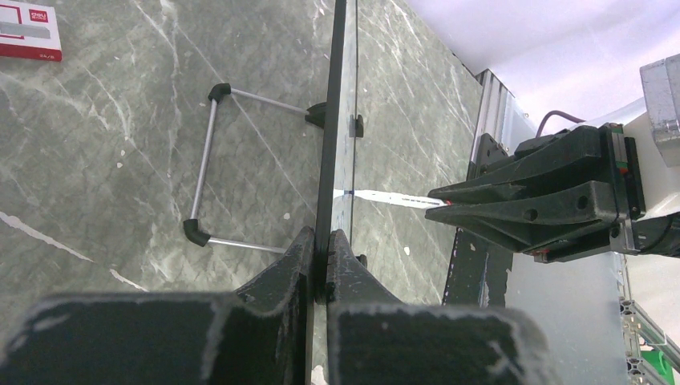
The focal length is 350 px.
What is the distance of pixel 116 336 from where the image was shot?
0.105 feet

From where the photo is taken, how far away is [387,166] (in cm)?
44.1

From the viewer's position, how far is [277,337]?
4.8cm

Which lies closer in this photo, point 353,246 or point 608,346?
point 353,246

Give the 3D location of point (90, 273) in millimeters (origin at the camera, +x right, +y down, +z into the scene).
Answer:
(-170, 54, 234)

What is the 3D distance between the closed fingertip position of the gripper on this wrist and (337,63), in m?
0.077

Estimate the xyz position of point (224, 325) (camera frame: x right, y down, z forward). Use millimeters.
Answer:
(-11, 13, 35)

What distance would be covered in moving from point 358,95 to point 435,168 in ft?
0.500

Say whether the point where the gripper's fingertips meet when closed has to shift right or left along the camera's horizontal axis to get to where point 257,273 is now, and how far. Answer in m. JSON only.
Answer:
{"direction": "left", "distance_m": 0.064}

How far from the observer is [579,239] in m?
0.226

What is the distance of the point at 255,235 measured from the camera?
1.017ft

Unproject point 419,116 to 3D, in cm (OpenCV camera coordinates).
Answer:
(12.1, -11.6, 51.7)

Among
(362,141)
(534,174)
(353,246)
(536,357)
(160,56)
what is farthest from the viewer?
(362,141)

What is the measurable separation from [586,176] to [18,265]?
360 millimetres

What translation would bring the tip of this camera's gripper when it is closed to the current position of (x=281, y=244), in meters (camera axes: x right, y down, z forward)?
(-0.048, 0.028, 0.172)

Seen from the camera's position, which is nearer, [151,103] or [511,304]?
[151,103]

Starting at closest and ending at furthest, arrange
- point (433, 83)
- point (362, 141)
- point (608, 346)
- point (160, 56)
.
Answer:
point (160, 56) < point (362, 141) < point (433, 83) < point (608, 346)

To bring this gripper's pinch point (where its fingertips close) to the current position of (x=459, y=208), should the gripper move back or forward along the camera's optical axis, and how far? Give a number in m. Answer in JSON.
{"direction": "forward", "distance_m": 0.110}

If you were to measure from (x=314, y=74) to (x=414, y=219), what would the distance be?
0.217m

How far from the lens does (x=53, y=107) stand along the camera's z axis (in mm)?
252

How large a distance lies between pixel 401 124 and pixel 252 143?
0.755 ft

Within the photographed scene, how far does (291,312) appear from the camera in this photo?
0.213ft

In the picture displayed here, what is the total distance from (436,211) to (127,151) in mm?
248

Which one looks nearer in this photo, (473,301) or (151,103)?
(151,103)

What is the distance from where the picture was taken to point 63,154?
0.246 metres

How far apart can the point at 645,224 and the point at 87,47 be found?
42.4 cm

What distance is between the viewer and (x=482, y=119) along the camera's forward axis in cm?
62.6
